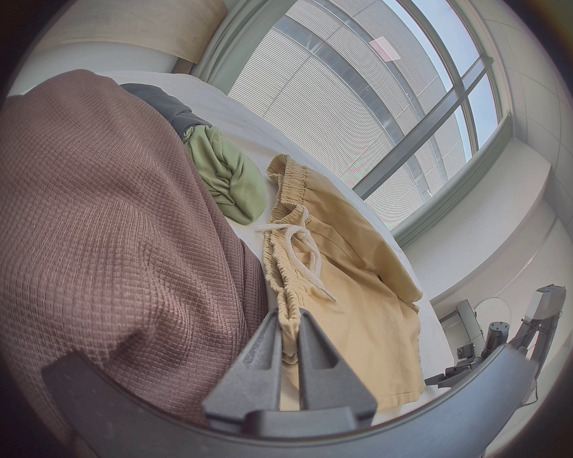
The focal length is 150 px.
Please report the distance between the lens and the spot at <171, 139>.
Answer: ~3.8 inches
Identify the one closer to the camera: the spot at <384, 196> or the spot at <334, 149>.
Answer: The spot at <334, 149>
In this picture, how far from the camera is the spot at <261, 230>?
Answer: ~6.8 inches
Does the camera see the spot at <160, 177> at a greater distance than the spot at <355, 133>? Return a boolean.
Answer: False
how far is it the spot at <160, 177> to the spot at <171, 139>
Answer: ~2.0 inches
At what distance from the camera does the spot at <182, 187> appear?
Answer: ~3.6 inches
I'm wondering how far the spot at <334, 149> is from the spot at <384, 196>.
Answer: ~28.2 inches
